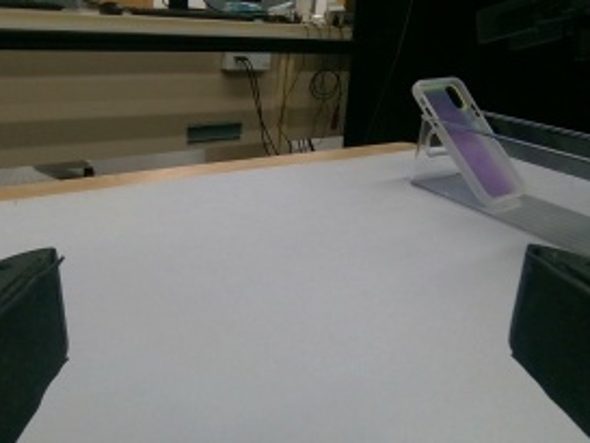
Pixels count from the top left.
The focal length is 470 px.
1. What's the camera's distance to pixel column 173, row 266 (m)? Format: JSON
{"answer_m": 0.305}
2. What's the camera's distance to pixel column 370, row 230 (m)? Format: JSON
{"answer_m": 0.397}
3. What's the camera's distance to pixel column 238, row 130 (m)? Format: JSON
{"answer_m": 1.697}
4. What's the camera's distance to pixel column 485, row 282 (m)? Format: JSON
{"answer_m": 0.335}
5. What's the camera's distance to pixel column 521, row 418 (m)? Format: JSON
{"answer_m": 0.220}
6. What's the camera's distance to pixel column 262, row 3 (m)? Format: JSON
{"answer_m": 1.865}
